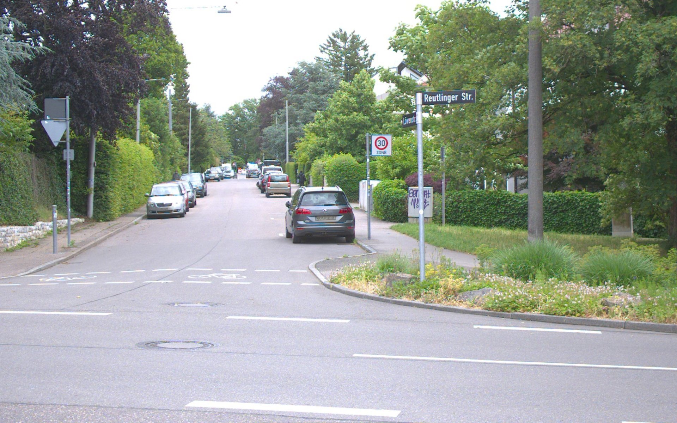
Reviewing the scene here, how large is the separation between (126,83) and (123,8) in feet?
9.71

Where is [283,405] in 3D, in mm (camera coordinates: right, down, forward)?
(-376, 1405, 8602)

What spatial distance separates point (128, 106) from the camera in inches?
1775

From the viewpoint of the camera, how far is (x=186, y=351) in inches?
460

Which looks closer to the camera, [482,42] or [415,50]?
[482,42]

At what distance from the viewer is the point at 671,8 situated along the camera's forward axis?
30122 mm

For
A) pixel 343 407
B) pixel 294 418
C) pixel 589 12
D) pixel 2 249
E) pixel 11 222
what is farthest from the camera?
pixel 11 222

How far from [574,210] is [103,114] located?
17147mm

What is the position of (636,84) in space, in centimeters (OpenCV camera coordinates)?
(707, -287, 2844)

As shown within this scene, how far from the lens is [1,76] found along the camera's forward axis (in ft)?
94.6

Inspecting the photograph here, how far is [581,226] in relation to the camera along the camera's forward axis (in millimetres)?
41867

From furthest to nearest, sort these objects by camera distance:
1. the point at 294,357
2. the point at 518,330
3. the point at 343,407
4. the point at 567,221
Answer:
the point at 567,221, the point at 518,330, the point at 294,357, the point at 343,407

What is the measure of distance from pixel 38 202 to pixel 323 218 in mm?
11190

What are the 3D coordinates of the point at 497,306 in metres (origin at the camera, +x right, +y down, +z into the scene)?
(2.15, 1.31, 16.07)

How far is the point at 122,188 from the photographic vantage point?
49678mm

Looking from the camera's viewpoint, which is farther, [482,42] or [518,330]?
[482,42]

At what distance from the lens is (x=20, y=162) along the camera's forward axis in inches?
1498

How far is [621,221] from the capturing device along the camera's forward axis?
41411 mm

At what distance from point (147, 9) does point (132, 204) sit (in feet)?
42.3

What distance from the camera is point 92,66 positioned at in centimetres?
4207

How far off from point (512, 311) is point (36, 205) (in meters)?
26.1

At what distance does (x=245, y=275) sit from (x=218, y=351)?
11053mm

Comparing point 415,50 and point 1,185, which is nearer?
point 1,185
